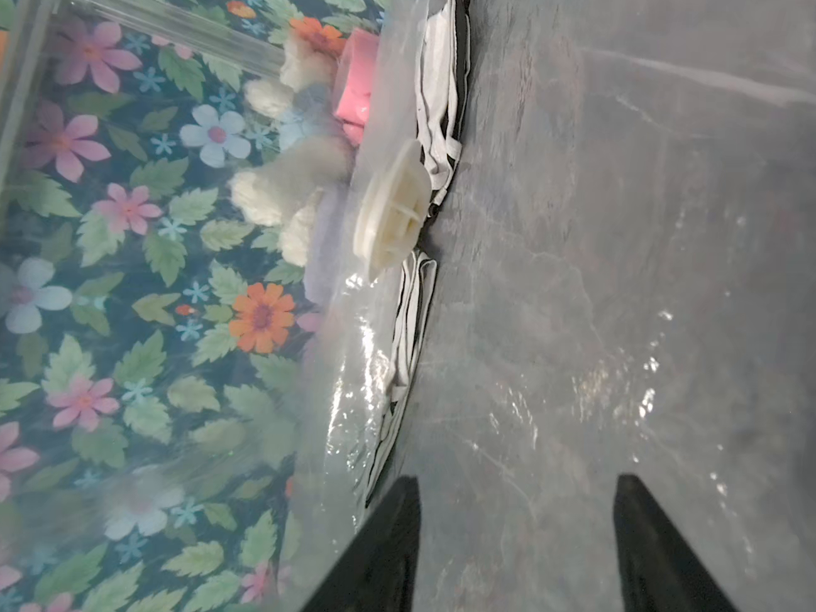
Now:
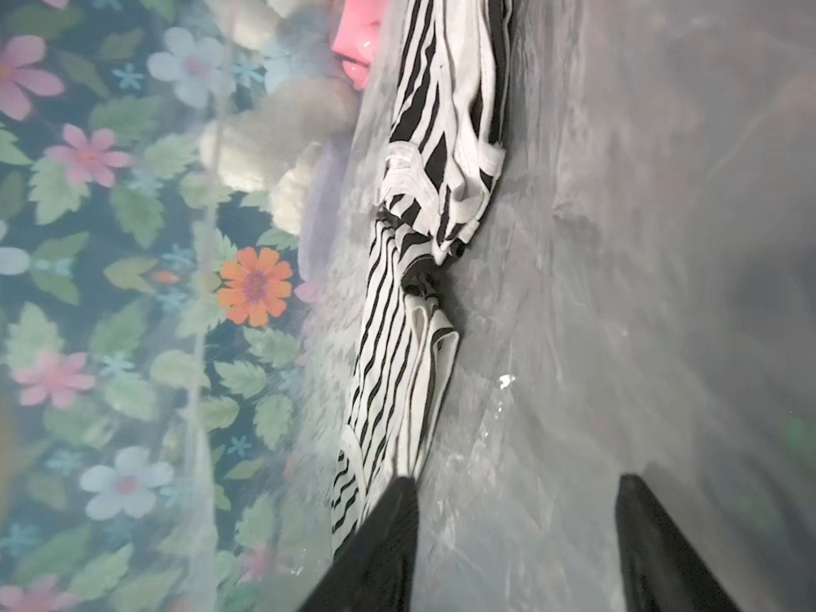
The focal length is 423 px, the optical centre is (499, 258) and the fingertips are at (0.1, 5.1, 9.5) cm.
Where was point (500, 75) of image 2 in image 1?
[460, 101]
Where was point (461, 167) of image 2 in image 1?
[435, 158]
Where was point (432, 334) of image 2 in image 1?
[419, 264]
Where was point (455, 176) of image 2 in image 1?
[431, 163]
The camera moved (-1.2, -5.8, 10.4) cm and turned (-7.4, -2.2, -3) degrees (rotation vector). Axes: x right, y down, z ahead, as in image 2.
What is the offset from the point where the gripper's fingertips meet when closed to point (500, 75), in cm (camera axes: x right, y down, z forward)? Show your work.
Match in image 1: (460, 101)
Lens distortion: small, but non-square pixels can throw off triangulation
Depth by eye ≈ 19.8 cm
Right of the camera ≈ 0.0 cm
Down from the camera ≈ -8.0 cm
From the fingertips = (right, down, depth) - fingertips = (0.0, -8.0, 19.8) - (0.1, 5.1, 9.5) = (-0.1, -13.1, 10.3) cm
Would closing now pinch that exact spot? no
